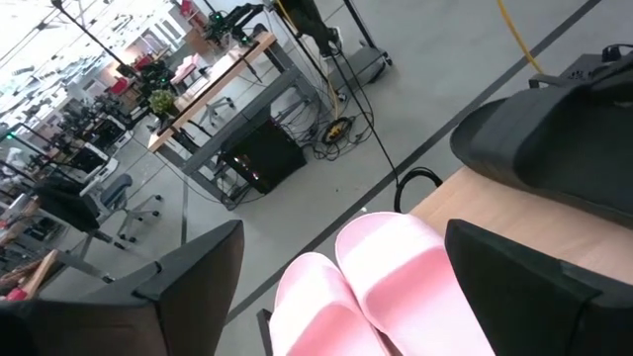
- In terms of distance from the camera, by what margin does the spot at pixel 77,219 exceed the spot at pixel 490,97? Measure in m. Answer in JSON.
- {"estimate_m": 1.34}
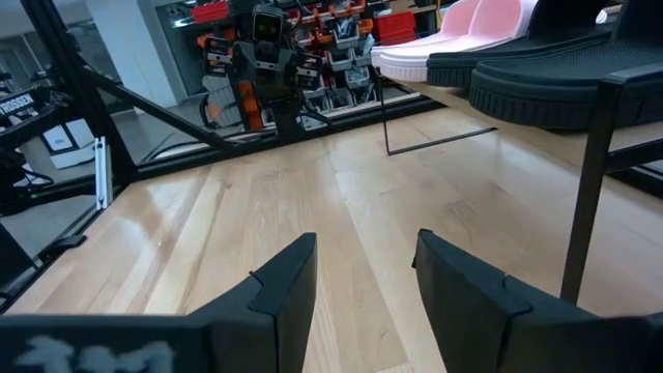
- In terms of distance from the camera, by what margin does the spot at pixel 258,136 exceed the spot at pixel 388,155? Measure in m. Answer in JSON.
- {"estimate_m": 0.19}
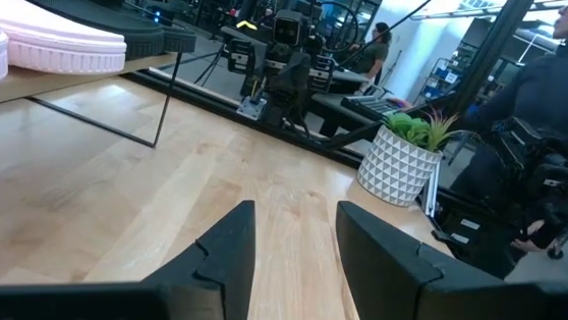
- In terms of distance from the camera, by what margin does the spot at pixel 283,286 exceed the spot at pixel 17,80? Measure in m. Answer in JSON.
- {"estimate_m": 0.15}
